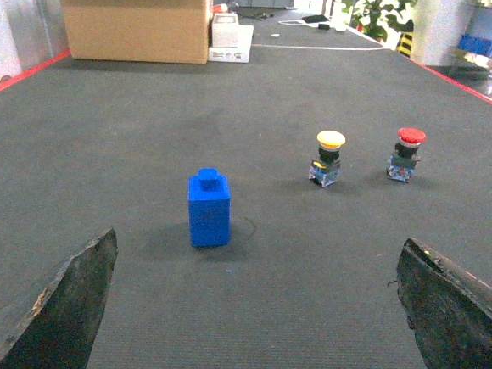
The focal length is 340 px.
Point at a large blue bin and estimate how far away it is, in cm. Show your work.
Location: (208, 187)
Edges: (209, 168), (209, 245)
Apparent size = 245 - 168 = 77 px
Actual size ~ 9.3 cm
Distance = focal length * actual size / apparent size = 340 * 9.3 / 77 = 41.1 cm
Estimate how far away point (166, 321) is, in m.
0.323
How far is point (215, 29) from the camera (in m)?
1.128
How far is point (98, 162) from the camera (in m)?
0.575
